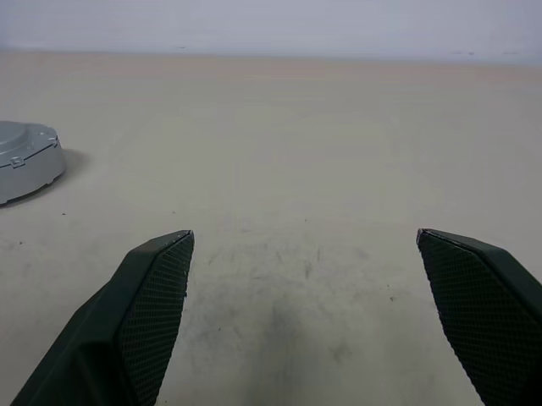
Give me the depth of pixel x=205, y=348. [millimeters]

Approx. 147 mm

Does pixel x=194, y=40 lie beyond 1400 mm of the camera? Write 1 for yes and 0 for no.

0

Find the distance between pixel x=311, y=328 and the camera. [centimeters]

Approx. 15.6 cm

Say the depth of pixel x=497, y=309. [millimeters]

Approx. 69 mm

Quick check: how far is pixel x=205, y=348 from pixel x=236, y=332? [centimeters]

Approx. 1.5 cm

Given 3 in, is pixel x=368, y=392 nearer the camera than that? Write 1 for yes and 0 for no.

0

